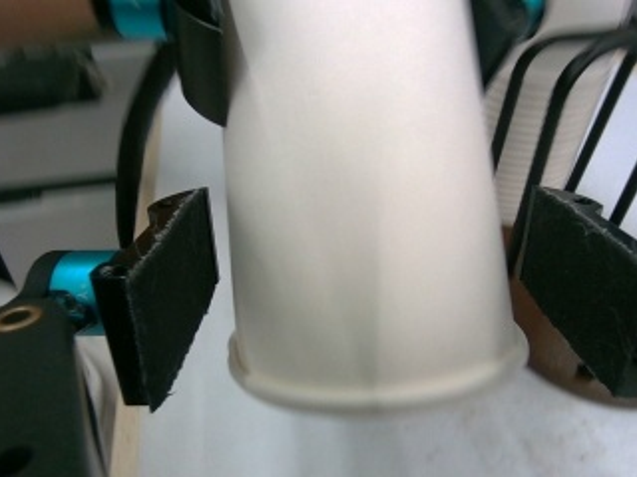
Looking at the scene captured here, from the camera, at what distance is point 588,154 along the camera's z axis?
0.805ft

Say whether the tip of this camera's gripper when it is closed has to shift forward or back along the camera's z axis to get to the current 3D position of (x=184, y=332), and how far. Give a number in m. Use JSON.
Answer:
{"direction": "back", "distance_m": 0.022}

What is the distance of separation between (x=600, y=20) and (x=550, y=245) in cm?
15.8

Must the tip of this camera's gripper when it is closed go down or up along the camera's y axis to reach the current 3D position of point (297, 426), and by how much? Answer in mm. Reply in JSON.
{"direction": "down", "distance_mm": 77}

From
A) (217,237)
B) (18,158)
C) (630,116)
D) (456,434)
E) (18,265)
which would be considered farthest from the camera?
(18,158)

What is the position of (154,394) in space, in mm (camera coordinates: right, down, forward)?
(-29, 28, 78)

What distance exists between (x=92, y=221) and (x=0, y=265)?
0.93 metres

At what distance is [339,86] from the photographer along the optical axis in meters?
0.09

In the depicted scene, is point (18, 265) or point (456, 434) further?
point (18, 265)

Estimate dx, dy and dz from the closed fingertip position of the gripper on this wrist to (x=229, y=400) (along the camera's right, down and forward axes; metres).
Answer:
(-0.054, 0.070, 0.092)

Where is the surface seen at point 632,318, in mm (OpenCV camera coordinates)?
(54, 14, 72)

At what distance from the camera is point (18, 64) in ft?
1.23

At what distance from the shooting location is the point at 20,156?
1576mm

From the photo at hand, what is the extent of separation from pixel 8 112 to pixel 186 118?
0.14m

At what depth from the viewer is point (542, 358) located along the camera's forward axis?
0.651 feet

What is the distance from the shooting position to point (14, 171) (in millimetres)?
1498

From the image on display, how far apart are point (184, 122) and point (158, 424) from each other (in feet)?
0.97

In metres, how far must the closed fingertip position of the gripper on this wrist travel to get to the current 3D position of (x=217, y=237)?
0.20

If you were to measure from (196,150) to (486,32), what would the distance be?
1.001ft

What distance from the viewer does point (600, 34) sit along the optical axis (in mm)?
187

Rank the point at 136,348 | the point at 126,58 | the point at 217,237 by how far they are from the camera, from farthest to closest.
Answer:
1. the point at 126,58
2. the point at 217,237
3. the point at 136,348

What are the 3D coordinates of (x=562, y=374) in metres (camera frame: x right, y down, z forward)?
(0.111, 0.062, 0.192)

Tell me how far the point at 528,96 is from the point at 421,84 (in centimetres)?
15.5

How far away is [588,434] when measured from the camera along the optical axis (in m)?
0.18

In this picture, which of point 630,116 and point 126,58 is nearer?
point 630,116

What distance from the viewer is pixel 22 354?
0.06 metres

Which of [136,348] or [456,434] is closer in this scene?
[136,348]
